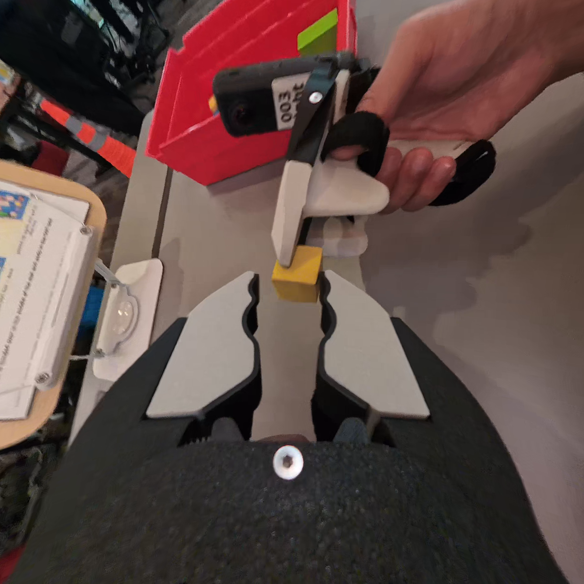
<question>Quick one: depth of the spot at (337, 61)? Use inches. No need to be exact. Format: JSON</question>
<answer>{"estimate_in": 6}</answer>
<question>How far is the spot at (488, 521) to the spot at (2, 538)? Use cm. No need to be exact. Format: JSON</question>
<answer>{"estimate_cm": 330}</answer>
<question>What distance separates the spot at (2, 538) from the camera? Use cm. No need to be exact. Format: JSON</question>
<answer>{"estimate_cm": 180}</answer>
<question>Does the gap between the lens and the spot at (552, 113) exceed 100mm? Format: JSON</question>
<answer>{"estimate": true}</answer>
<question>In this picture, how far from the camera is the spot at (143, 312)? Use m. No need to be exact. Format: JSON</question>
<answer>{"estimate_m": 0.44}</answer>
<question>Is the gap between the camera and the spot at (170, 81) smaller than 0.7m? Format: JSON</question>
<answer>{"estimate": true}</answer>
